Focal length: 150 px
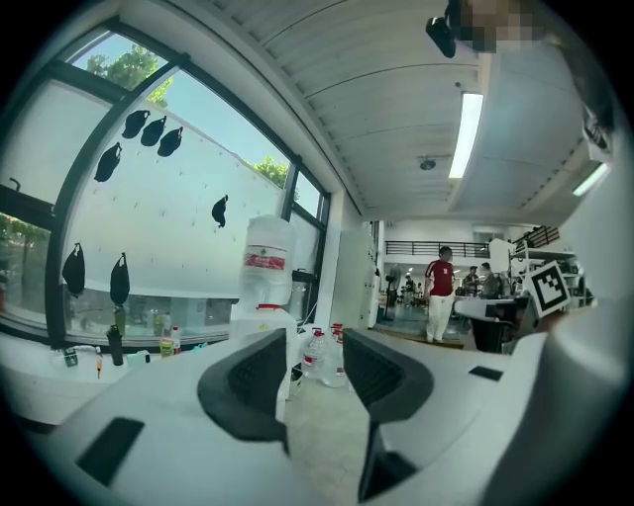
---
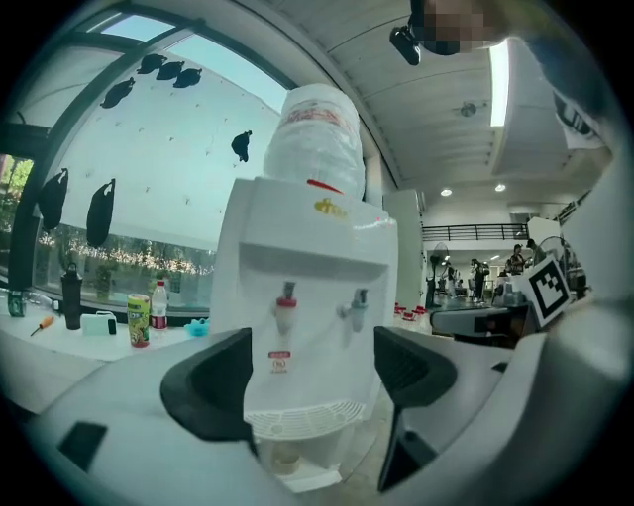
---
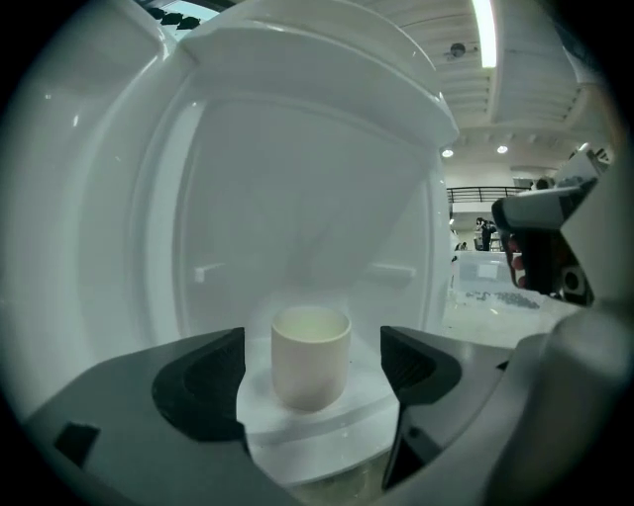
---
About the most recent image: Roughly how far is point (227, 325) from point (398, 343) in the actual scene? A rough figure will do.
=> About 1 ft
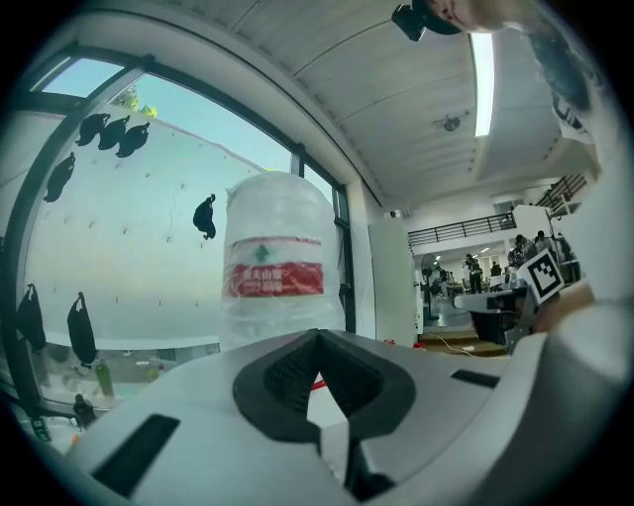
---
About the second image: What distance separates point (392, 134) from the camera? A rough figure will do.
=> About 6 ft
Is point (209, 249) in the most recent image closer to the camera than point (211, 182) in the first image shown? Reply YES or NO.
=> YES
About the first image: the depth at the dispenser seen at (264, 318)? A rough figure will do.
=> About 2 ft
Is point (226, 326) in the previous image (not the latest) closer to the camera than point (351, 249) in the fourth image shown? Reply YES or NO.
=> YES
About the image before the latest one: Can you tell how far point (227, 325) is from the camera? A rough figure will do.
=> About 1 ft
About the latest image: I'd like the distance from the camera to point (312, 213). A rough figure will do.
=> About 1 ft
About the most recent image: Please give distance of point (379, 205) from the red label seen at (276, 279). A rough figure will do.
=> About 10 ft
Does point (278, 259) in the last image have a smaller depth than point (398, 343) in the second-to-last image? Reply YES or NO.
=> NO
